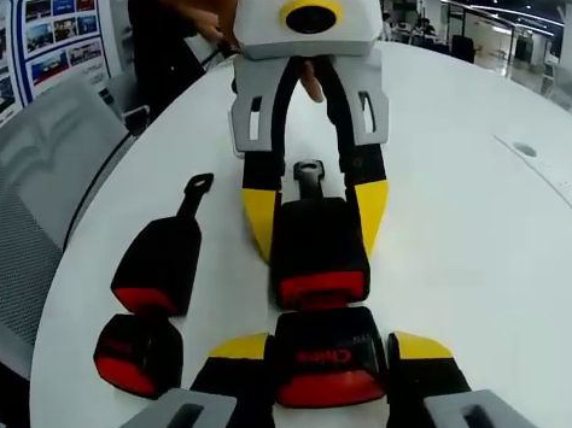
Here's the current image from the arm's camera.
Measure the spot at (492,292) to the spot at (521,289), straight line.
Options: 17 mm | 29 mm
29 mm
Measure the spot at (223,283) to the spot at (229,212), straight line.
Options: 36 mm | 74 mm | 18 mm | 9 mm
74 mm
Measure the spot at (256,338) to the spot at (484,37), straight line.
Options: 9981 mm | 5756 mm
5756 mm
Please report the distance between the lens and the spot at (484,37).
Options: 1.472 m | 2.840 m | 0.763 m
2.840 m
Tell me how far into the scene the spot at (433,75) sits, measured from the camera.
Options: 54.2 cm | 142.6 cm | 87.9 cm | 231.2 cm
54.2 cm
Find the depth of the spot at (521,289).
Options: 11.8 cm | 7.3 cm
11.8 cm
